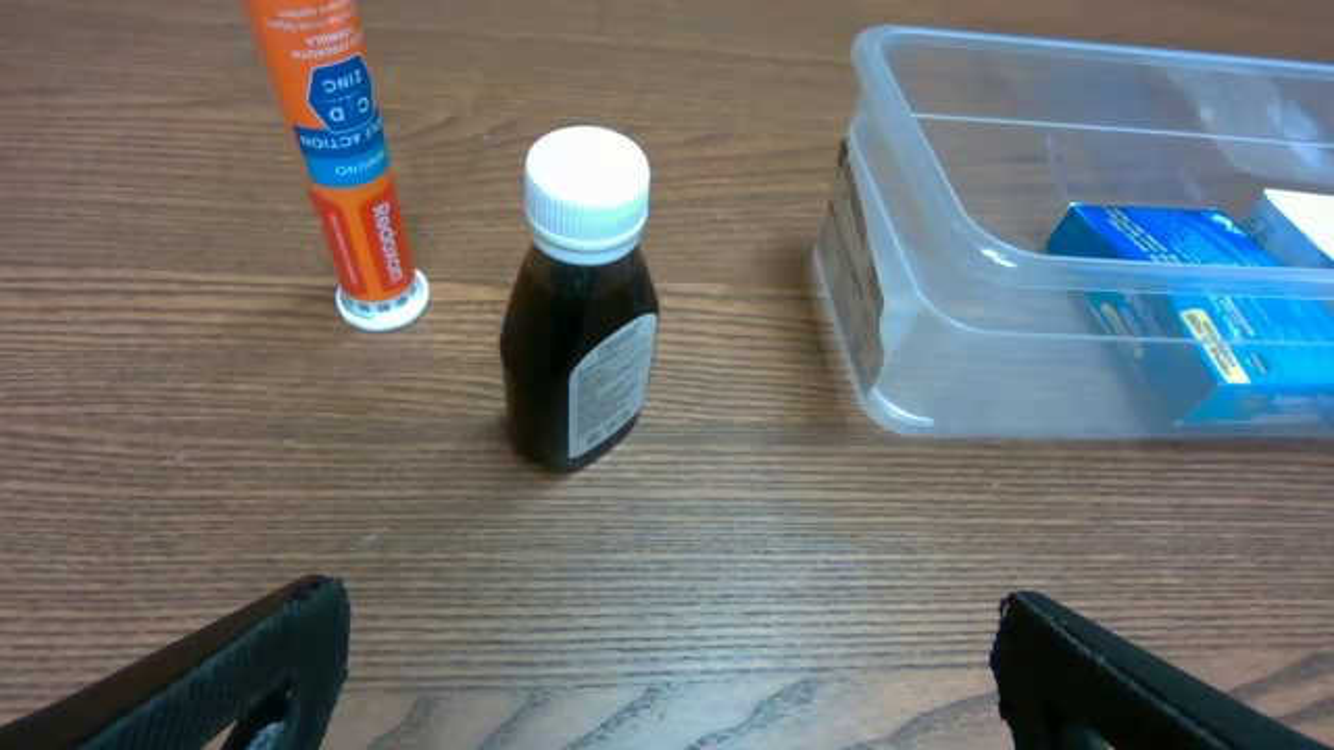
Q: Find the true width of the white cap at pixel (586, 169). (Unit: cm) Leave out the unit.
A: 2.8
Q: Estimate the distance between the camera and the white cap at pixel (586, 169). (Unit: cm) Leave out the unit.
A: 15.6
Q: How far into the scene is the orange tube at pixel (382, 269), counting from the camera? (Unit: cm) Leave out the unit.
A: 24.1
